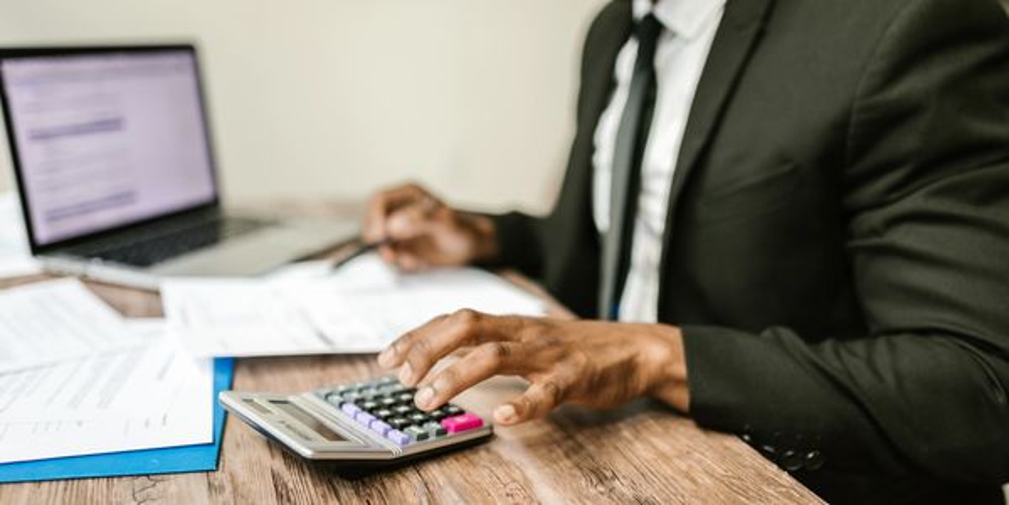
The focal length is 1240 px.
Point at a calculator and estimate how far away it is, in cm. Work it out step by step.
Location: (359, 425)
Opposite edges: (221, 401), (490, 435)
Apparent size = √((490 − 221)² + (435 − 401)²) = 271 px
Real size ≈ 15.7 cm
Depth = focal length × real size / apparent size = 1240 × 15.7 / 271 = 71.8 cm
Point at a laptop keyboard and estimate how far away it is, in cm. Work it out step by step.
Location: (170, 241)
Opposite edges: (74, 253), (268, 223)
Apparent size = √((268 − 74)² + (253 − 223)²) = 196 px
Real size ≈ 17.3 cm
Depth = focal length × real size / apparent size = 1240 × 17.3 / 196 = 109.4 cm
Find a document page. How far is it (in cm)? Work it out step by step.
Location: (327, 308)
Opposite edges: (169, 318), (535, 298)
Apparent size = √((535 − 169)² + (318 − 298)²) = 367 px
Real size ≈ 27.1 cm
Depth = focal length × real size / apparent size = 1240 × 27.1 / 367 = 91.6 cm
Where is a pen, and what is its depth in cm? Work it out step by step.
Location: (360, 251)
Opposite edges: (330, 266), (390, 239)
Apparent size = √((390 − 330)² + (266 − 239)²) = 66 px
Real size ≈ 5.7 cm
Depth = focal length × real size / apparent size = 1240 × 5.7 / 66 = 107.1 cm
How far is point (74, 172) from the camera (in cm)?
104.1
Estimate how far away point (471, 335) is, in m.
0.75
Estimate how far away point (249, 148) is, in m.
1.49
